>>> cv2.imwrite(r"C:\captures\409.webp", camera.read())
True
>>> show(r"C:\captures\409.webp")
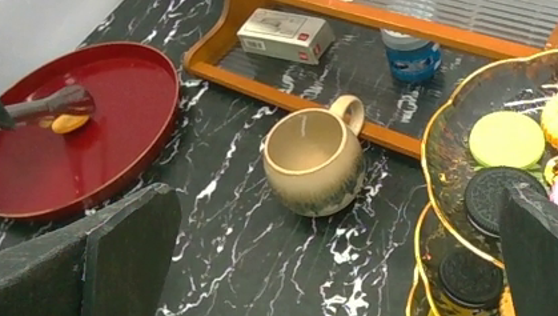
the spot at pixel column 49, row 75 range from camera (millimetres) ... 902
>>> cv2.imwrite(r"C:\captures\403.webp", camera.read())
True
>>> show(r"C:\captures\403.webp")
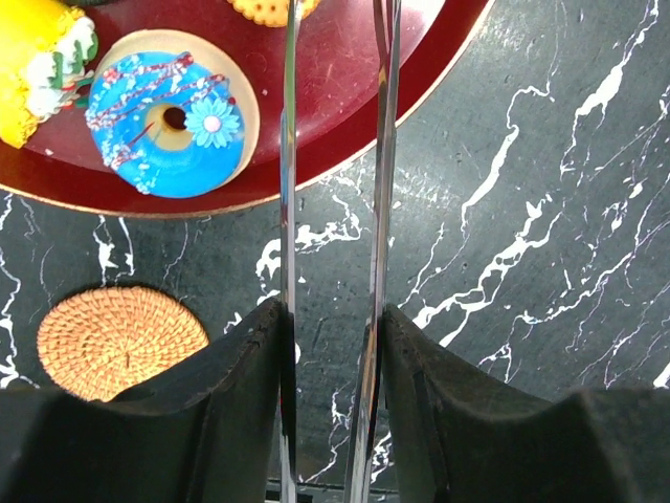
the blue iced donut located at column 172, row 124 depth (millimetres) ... 202
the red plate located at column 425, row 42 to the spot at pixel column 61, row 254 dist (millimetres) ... 214
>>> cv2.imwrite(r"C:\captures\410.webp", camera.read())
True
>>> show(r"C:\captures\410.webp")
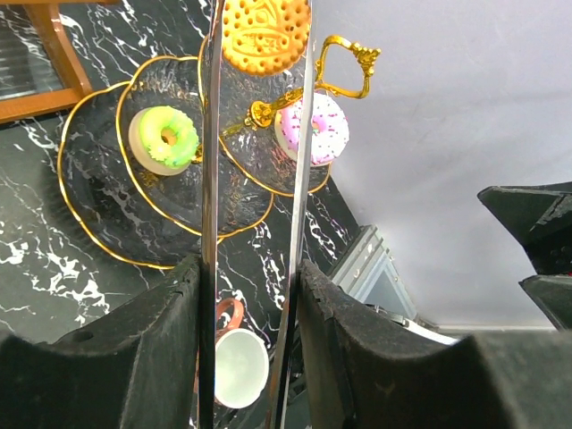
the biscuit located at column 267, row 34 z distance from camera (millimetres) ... 144
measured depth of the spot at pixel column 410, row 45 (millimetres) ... 610
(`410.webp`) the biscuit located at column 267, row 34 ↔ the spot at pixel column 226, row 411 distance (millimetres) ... 492
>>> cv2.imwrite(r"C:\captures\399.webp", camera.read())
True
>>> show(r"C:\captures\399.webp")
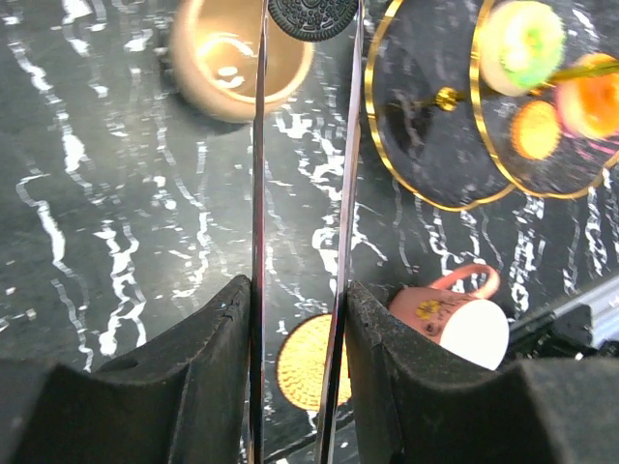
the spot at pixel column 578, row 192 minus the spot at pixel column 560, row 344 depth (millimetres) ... -214
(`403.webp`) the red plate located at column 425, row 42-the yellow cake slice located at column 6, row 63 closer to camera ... yellow cake slice
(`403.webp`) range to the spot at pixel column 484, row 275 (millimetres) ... 280
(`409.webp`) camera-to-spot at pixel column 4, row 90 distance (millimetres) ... 932
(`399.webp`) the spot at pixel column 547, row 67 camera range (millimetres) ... 315
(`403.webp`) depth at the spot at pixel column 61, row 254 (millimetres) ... 243
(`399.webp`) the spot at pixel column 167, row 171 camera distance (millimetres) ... 355
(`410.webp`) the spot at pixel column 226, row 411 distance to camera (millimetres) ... 503
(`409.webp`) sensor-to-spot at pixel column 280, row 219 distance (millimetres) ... 634
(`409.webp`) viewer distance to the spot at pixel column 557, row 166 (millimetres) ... 309
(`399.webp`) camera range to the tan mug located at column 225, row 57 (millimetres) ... 346
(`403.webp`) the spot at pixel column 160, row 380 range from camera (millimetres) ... 82
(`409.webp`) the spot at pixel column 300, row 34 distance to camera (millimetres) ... 741
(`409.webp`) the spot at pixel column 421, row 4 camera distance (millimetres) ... 554
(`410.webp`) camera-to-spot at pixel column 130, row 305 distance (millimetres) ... 92
